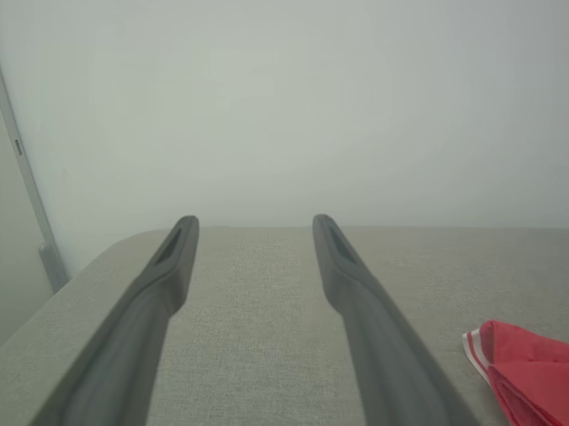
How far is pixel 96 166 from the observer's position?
2.231 feet

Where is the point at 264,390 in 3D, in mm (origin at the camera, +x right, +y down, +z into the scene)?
(-17, 151, 247)

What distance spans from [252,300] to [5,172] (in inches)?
27.58

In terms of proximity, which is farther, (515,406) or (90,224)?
(90,224)

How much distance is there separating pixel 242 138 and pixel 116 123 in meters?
0.29

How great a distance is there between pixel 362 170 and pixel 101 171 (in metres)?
0.63

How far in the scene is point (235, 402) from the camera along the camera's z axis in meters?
0.24

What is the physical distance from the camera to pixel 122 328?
0.197 feet

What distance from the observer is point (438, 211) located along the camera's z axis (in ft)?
2.29

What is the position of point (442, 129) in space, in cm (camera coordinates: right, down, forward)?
(33.6, -17.9, 62.8)

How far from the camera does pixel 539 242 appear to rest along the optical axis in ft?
1.50

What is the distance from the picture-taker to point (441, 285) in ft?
1.19

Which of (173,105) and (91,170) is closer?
(173,105)

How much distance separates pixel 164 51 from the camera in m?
0.58

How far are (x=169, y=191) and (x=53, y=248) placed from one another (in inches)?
15.58

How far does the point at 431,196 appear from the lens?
0.69 meters

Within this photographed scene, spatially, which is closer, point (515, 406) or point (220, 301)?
point (515, 406)
